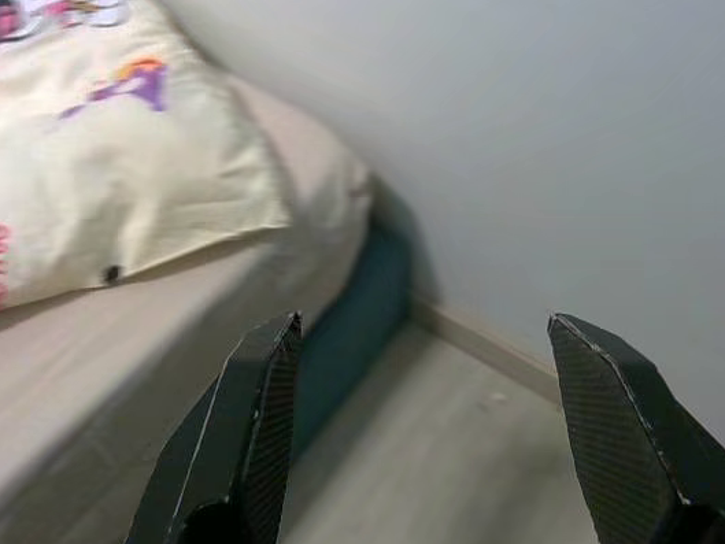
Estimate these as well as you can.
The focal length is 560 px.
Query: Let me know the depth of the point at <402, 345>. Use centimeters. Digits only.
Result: 92.7
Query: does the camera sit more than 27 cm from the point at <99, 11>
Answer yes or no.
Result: yes
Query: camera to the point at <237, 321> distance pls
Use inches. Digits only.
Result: 22.0
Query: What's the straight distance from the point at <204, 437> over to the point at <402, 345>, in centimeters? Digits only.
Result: 86.1
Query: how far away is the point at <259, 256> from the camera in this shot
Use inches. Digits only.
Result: 22.0
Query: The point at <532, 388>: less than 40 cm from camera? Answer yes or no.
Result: no
